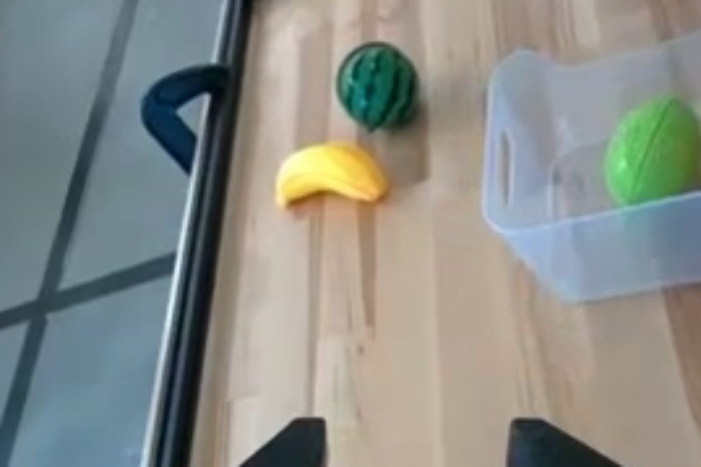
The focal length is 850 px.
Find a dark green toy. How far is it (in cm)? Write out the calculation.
Location: (376, 74)
Edges: (377, 43), (377, 129)
Apparent span = 129 - 43 = 86 px
Actual span ≈ 6.2 cm
Distance = focal length · actual span / apparent span = 850 · 6.2 / 86 = 61.3 cm
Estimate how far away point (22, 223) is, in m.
2.62
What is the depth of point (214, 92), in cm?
77.1
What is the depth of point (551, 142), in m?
0.54
